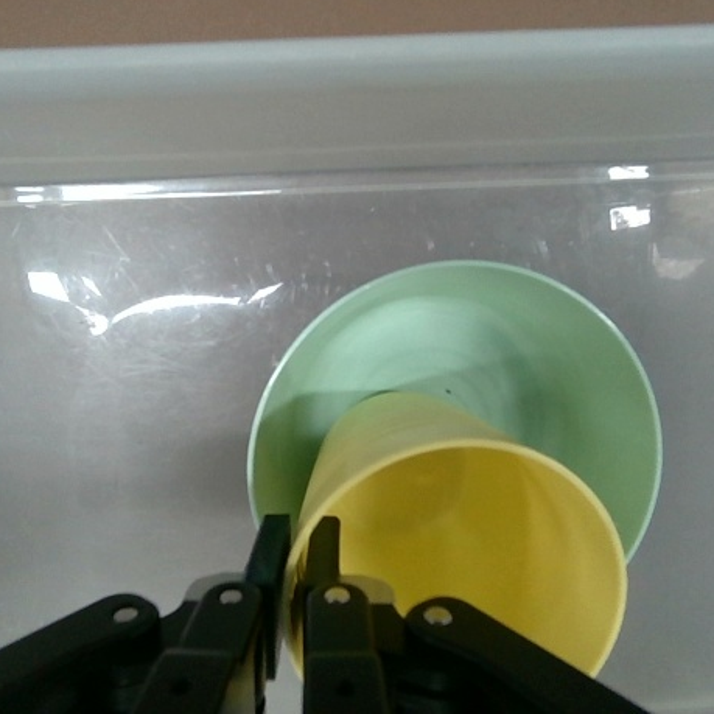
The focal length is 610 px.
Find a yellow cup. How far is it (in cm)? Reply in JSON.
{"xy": [453, 511], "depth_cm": 21.0}
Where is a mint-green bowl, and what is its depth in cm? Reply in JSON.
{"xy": [495, 339], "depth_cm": 21.3}
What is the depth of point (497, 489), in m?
0.197
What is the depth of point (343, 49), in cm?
10.4
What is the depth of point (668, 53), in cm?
11.0
